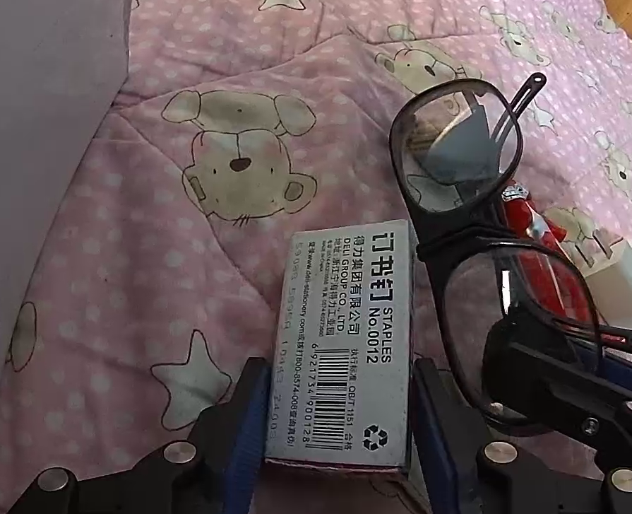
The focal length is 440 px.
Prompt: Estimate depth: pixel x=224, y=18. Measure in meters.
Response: 0.177 m.

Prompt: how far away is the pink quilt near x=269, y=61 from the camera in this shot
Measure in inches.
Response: 6.9 in.

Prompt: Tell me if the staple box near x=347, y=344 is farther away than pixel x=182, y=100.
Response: No.

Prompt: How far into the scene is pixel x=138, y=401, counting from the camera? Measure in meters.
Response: 0.109 m.

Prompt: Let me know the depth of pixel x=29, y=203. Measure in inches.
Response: 3.8 in.

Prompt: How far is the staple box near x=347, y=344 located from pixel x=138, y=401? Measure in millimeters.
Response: 60 mm.

